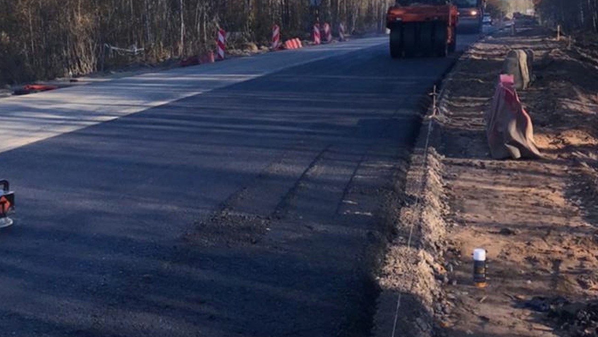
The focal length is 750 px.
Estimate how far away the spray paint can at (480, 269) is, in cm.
550.8
